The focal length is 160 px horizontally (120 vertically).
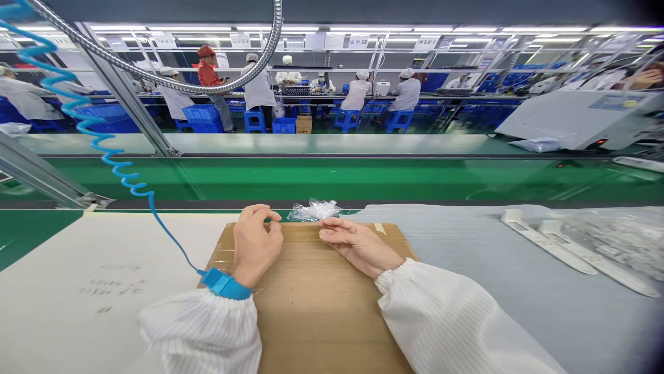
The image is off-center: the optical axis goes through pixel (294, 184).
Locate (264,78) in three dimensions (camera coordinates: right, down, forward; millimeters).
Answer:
(-475, -2222, 2549)

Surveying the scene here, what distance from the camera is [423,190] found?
1.22 meters

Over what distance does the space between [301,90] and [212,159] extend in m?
3.57

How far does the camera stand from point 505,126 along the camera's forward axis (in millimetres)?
928

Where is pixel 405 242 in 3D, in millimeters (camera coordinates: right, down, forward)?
(214, 146, 311)

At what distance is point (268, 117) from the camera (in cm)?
328.0

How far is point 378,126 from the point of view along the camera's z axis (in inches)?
162.95

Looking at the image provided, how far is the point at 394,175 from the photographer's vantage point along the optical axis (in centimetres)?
113.5

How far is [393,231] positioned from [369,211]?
0.07 m

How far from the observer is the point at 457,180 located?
3.438ft

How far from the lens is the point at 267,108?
10.470 feet

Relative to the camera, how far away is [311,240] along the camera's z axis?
12.17 inches

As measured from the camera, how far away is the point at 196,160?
2.559ft

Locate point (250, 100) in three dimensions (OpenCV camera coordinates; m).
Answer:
(-0.772, -1.977, 2.859)

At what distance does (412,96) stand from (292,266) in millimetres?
4194
